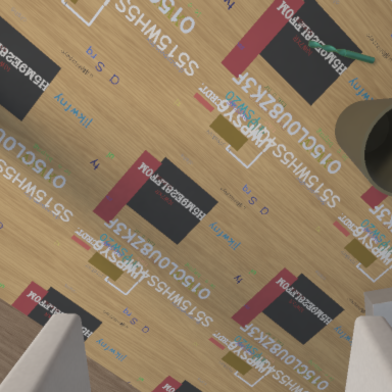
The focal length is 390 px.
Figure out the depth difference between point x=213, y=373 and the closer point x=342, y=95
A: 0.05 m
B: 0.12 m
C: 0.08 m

B

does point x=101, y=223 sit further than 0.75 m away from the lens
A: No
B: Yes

A

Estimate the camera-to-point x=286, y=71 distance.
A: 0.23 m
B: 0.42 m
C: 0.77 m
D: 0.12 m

B

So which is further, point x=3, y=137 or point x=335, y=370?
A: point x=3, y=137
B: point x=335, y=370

B

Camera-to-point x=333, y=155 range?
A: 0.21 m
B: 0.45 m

B

